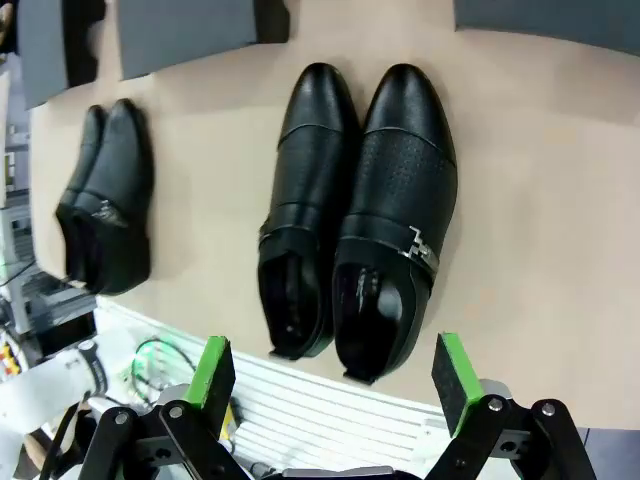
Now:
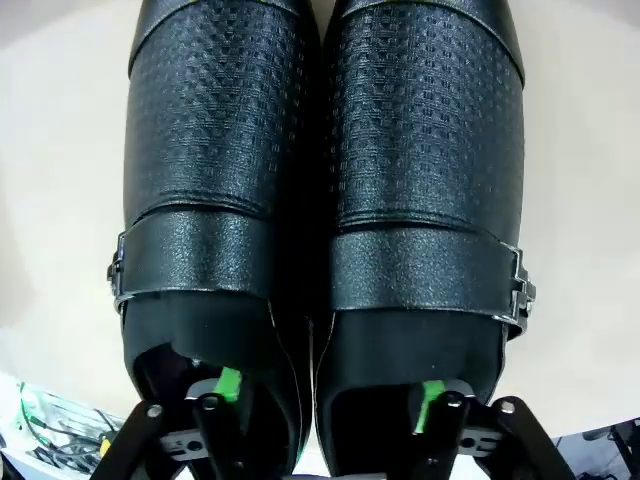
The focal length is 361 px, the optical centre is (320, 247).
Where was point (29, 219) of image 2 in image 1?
[206, 215]
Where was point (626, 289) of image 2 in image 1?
[561, 298]
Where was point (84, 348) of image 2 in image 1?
[218, 297]
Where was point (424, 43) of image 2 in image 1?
[392, 151]
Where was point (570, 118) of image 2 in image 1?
[498, 182]
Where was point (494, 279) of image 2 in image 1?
[407, 243]
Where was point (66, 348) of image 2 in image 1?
[205, 297]
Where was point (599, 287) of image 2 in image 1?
[535, 292]
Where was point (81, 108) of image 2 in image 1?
[250, 162]
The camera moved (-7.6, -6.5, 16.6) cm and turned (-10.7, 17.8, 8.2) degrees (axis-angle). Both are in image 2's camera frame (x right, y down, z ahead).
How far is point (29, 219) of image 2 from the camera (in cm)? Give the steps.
In image 1: (206, 215)
Lens distortion: too large to triangulate
Depth ≈ 19.0 cm
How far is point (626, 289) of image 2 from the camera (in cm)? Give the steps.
In image 1: (561, 298)
Lens distortion: too large to triangulate
Depth ≈ 17.9 cm
